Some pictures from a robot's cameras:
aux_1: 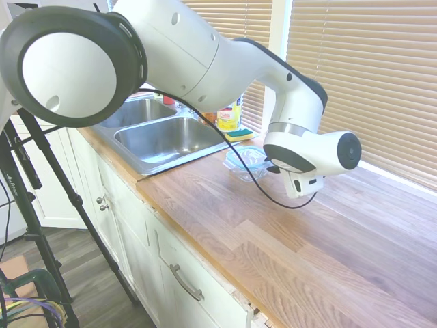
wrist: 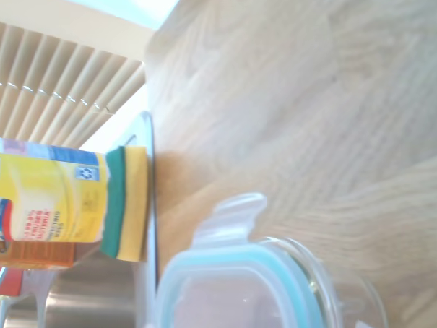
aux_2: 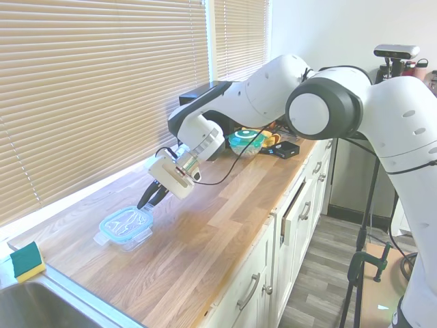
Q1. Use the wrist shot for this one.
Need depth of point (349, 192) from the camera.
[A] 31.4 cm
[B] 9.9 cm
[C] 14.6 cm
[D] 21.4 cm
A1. D

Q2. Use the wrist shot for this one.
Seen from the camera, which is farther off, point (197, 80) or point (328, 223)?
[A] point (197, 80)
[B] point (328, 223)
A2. A

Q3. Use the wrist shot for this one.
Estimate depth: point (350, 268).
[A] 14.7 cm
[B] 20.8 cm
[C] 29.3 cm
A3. B

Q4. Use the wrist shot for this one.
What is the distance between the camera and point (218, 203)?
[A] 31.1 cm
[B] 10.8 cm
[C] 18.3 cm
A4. A

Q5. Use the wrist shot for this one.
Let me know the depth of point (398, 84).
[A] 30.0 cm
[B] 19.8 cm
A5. B

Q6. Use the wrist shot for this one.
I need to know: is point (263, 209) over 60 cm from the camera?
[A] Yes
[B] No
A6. B

